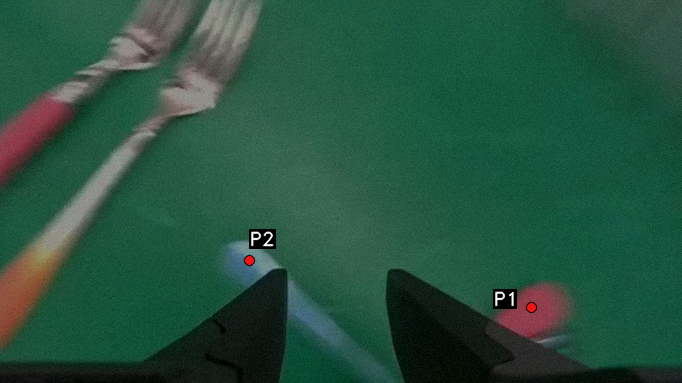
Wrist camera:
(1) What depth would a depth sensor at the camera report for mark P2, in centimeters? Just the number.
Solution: 18.5
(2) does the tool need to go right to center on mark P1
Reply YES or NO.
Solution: YES
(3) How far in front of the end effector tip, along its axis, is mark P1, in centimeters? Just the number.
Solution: 5.5
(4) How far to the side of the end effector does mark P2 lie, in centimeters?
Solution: 3.6 left
